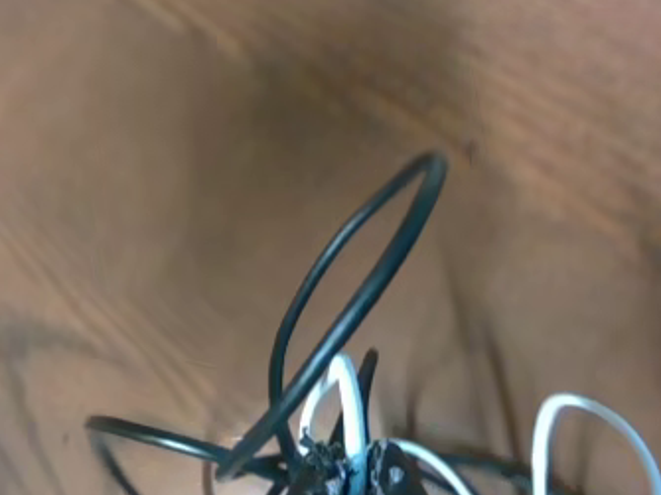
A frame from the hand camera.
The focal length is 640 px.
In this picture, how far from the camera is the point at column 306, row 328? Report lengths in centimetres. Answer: 32.0
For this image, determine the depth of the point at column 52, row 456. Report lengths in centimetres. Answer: 33.3
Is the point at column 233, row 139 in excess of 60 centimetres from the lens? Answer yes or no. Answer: no
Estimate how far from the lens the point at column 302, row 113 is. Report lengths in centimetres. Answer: 36.9
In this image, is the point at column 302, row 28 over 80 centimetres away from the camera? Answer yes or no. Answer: no
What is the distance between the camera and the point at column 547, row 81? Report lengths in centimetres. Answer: 33.4
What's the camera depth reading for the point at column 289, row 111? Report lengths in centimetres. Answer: 37.3
